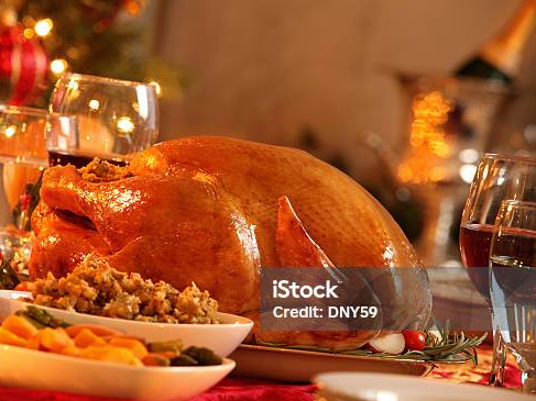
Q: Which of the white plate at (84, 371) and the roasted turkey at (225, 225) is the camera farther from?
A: The roasted turkey.
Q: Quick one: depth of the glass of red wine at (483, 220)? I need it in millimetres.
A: 1679 mm.
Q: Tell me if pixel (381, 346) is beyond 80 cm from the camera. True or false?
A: True.
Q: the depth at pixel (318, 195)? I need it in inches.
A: 67.7 in.
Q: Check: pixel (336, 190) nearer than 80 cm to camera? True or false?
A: False.
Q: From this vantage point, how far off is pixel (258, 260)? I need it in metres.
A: 1.637 m.
